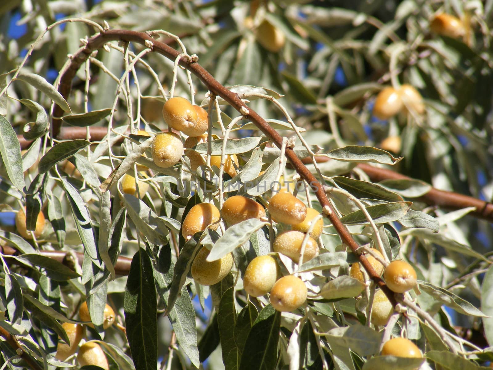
End to end, the yellow oval fruit seen at column 185, row 116 spans about 0.7 inches.
From the viewpoint of this photo, the yellow oval fruit seen at column 185, row 116 is 11.1 inches away.
The narrow elongated leaf seen at column 60, row 153 lies at roughly 12.1 inches from the camera.
From the lens, the leaf seen at column 363, row 155 is about 12.0 inches away.
The real width of the yellow oval fruit seen at column 185, row 116 is roughly 0.4 inches.
